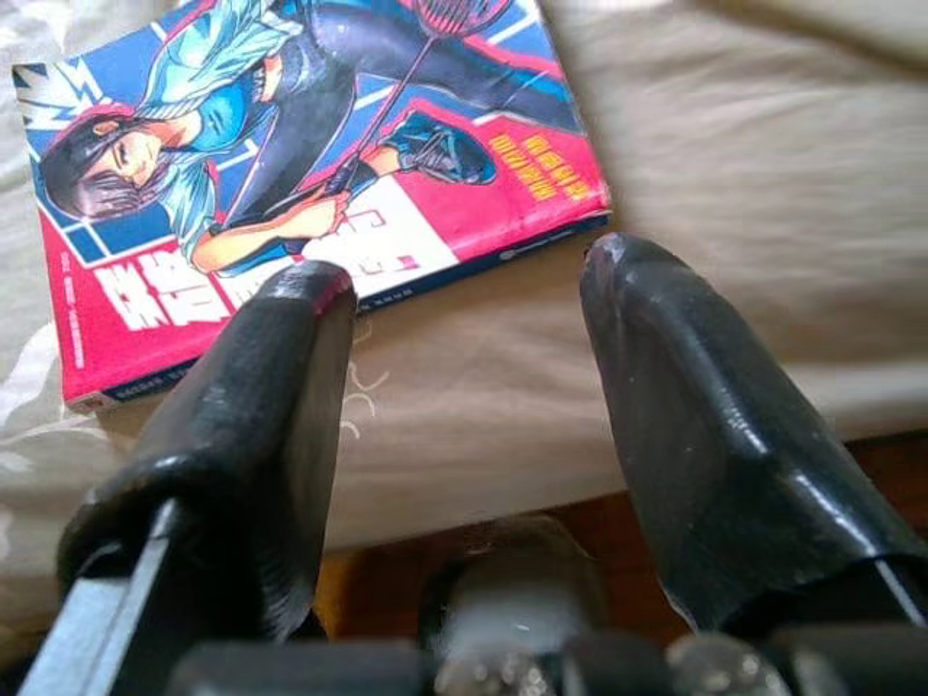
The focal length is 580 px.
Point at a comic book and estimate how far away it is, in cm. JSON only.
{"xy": [398, 141], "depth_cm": 20.1}
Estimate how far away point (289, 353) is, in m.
0.06
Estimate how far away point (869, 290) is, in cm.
16.7
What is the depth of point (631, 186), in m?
0.18
